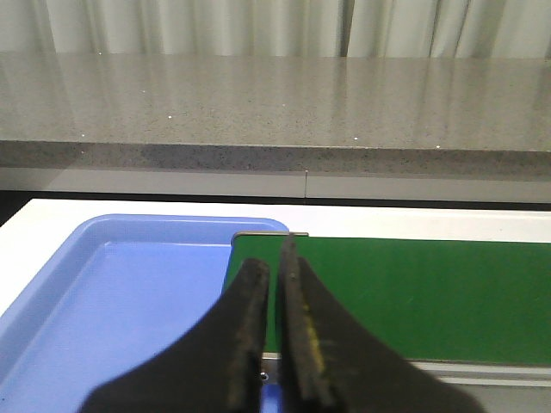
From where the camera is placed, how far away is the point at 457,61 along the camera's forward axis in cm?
105.4

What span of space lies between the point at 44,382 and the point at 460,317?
0.348 metres

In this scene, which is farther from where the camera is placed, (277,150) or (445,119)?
(445,119)

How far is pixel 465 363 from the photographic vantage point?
30.1 centimetres

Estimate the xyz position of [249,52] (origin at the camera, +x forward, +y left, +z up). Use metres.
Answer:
(1.135, 0.072, 0.361)

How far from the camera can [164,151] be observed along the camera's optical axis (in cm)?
60.0

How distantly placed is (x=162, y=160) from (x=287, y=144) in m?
0.181

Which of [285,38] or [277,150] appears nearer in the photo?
[277,150]

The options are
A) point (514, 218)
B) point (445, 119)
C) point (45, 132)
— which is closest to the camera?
point (514, 218)

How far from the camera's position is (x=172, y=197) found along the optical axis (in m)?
0.644

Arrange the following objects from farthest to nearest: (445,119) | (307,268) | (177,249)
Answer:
1. (445,119)
2. (177,249)
3. (307,268)

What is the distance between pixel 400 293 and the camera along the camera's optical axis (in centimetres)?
36.1

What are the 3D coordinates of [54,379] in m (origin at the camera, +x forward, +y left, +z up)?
(0.363, 0.189, -0.164)

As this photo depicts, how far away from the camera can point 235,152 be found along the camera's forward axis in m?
0.596

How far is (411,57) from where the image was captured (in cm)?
109.8

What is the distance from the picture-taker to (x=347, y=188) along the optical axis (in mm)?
619

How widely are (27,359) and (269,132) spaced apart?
1.336 ft

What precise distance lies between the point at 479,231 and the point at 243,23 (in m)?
0.798

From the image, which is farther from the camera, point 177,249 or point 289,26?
point 289,26

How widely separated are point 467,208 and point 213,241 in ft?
1.220

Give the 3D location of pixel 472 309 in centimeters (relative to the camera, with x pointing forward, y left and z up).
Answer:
(34.4, -15.9, -9.9)

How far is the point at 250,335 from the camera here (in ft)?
0.240

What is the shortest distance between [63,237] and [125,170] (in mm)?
125
